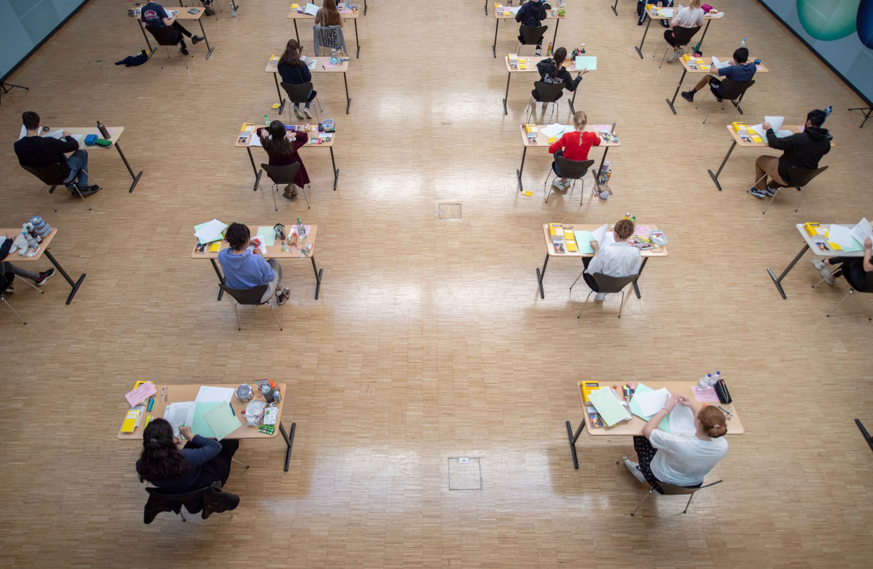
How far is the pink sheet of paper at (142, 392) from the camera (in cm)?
503.1
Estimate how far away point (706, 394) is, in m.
5.066
